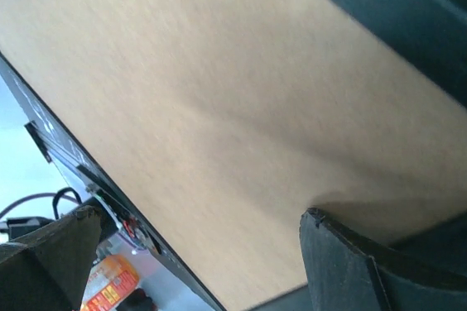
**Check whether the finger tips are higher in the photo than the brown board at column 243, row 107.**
no

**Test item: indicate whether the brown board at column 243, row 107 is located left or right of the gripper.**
right

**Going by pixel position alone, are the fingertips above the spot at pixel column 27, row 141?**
no

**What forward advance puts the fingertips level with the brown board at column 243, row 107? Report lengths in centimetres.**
approximately 3.8 centimetres

